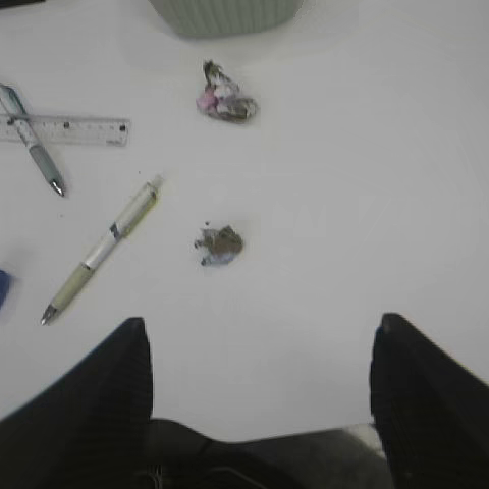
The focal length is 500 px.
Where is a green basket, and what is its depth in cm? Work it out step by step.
Position in the image: (192, 17)
Opposite edges: (164, 18), (289, 18)
Span in pixels = 289 - 164 = 125 px
Real span ≈ 11.4 cm
Depth = focal length · real span / span in pixels = 500 · 11.4 / 125 = 45.6 cm
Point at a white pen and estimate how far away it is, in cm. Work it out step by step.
Position in the image: (144, 199)
Opposite edges: (42, 324), (161, 178)
Span in pixels = √((161 - 42)² + (324 - 178)²) = 188 px
Real span ≈ 15.1 cm
Depth = focal length · real span / span in pixels = 500 · 15.1 / 188 = 40.2 cm
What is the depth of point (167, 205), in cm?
42.6
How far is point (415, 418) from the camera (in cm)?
9.2
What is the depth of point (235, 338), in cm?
38.5
